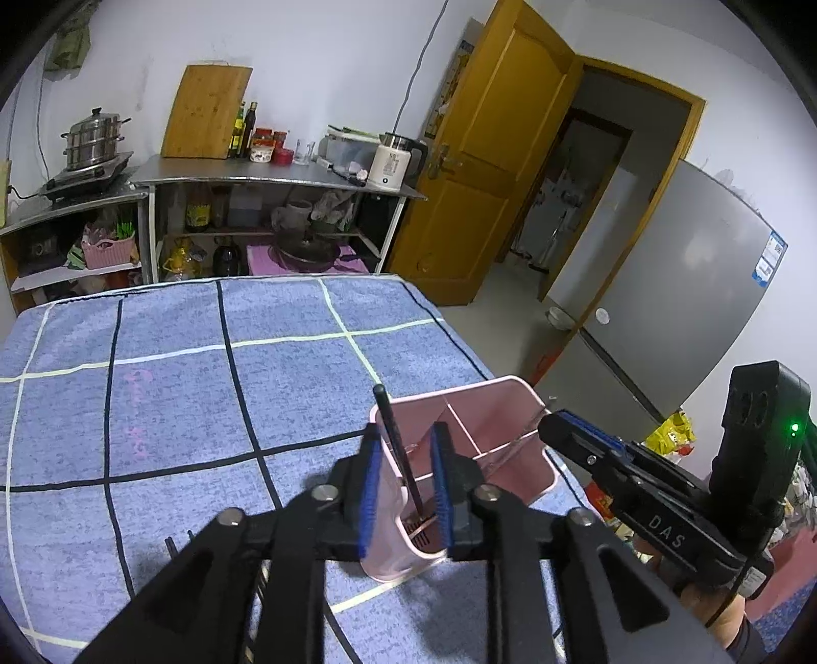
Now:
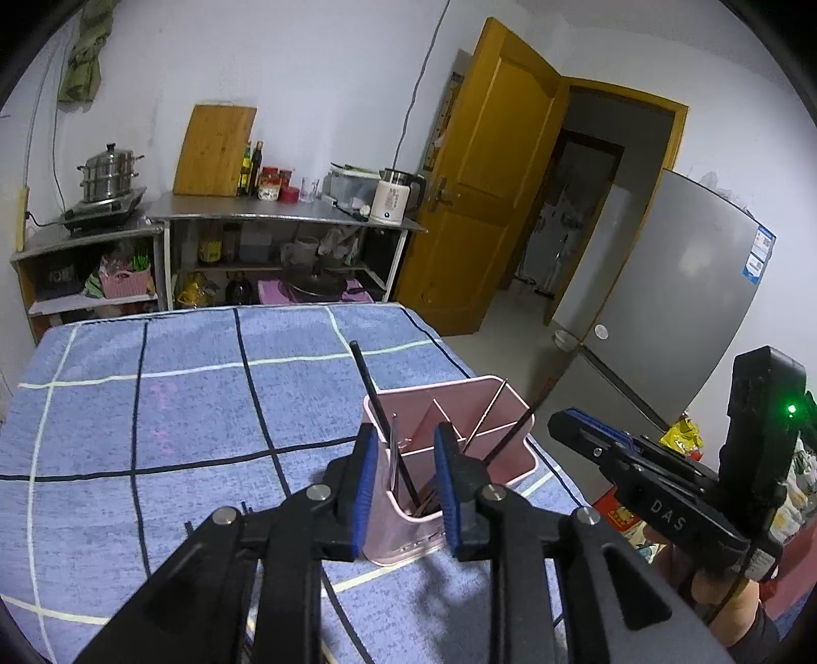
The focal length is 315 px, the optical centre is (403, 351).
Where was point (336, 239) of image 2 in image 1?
[331, 203]
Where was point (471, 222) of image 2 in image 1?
[472, 192]
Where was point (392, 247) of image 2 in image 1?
[389, 213]
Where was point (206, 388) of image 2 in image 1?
[184, 377]
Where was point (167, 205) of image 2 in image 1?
[155, 168]
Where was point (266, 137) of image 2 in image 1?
[261, 98]
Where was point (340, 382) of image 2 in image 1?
[334, 366]
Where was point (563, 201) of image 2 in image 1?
[565, 178]
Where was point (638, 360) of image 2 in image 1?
[638, 349]
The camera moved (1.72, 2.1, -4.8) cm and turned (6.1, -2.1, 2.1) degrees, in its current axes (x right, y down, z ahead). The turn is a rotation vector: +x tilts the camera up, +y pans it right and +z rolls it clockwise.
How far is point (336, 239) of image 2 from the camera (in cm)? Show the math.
In image 1: (331, 203)
Lens distortion: too large to triangulate
Estimated depth ≈ 144.3 cm
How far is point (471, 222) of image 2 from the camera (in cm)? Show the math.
In image 1: (472, 192)
Lens distortion: too large to triangulate
Estimated depth ≈ 160.3 cm
